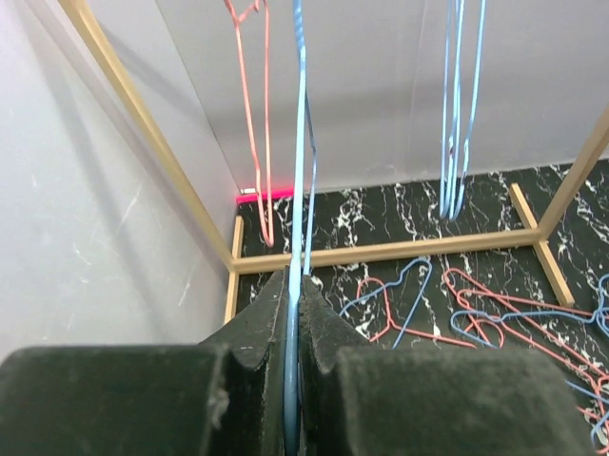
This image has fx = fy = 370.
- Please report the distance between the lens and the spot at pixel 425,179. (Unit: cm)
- 84.7 cm.
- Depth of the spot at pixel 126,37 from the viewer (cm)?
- 49.4 cm.
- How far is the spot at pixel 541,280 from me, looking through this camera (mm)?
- 662 mm.
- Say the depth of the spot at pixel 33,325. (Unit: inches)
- 13.1 in.
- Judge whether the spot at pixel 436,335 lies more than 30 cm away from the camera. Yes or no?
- Yes.
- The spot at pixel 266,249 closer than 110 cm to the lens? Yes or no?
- Yes.
